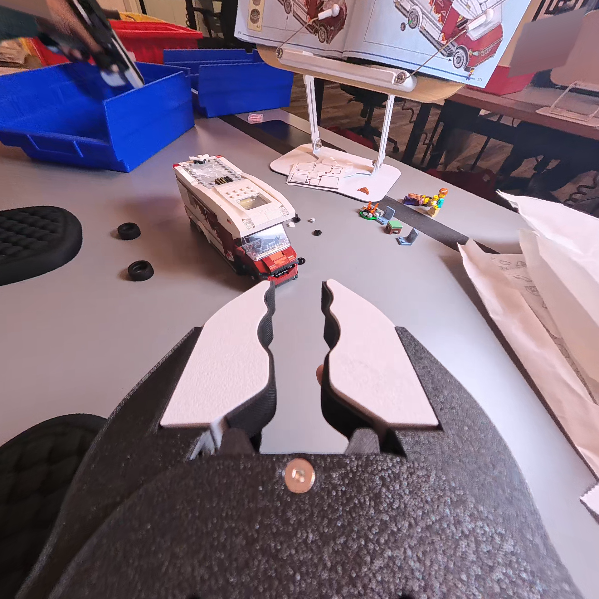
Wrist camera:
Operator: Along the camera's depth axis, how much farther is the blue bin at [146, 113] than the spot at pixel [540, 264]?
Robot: Something like 148 mm.
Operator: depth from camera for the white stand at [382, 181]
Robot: Around 469 mm.
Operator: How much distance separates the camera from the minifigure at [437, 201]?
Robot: Somewhere near 391 mm.
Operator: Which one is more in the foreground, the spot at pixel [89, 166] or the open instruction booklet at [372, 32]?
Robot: Pretty sure it's the open instruction booklet at [372, 32].
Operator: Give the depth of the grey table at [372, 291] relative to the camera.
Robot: Depth: 293 mm.
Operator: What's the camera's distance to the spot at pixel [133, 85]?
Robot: Approximately 479 mm.
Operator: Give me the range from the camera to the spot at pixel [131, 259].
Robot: 300 mm from the camera.
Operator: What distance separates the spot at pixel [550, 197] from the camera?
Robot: It's 1776 mm away.
